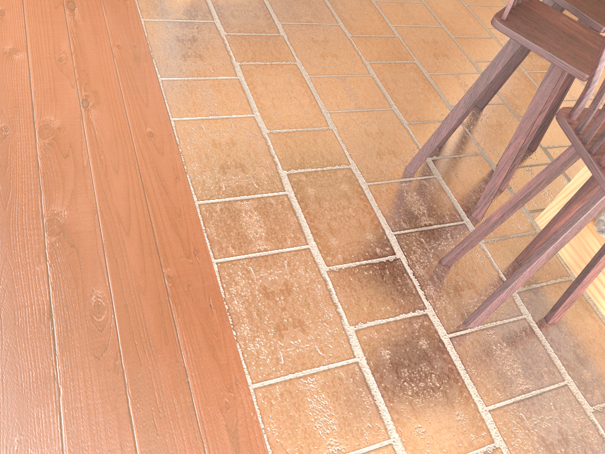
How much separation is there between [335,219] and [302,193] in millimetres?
196

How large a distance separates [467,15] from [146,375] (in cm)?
346

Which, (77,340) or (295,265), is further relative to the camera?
(295,265)

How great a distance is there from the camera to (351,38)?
3309mm

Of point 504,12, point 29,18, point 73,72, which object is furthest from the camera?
point 29,18

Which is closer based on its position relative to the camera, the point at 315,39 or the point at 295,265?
the point at 295,265

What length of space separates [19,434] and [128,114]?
4.74 ft

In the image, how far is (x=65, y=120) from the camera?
231cm

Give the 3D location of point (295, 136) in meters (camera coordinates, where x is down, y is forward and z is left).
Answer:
(-0.45, 2.61, 0.04)

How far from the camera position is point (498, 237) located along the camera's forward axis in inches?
98.6

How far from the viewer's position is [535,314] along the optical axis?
7.43 feet

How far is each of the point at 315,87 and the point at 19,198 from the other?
1.61m

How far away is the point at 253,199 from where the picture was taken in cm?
229

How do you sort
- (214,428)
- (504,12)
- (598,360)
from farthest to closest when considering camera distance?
(598,360)
(504,12)
(214,428)

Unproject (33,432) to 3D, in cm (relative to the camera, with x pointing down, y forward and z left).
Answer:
(60, 153, 79)

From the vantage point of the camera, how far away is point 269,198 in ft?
7.58

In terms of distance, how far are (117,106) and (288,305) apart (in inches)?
49.6

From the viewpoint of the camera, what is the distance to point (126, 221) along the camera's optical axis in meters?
2.06

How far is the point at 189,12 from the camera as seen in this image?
306 centimetres

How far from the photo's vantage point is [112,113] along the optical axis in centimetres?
241

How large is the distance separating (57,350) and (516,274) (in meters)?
1.61

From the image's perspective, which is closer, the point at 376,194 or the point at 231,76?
the point at 376,194

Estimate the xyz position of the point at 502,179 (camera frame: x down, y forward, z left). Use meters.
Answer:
(-0.21, 2.36, -0.90)
